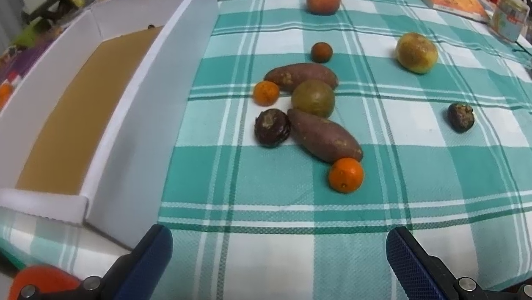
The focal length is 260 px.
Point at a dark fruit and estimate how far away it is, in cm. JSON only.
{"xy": [271, 128], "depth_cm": 27.0}
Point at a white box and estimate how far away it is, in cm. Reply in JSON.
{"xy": [125, 93], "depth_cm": 20.0}
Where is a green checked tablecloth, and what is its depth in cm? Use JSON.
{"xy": [281, 203], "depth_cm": 24.4}
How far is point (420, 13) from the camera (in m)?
0.483
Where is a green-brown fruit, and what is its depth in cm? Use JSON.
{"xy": [313, 98], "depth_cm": 26.8}
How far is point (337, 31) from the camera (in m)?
0.421
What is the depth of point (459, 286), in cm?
6.3
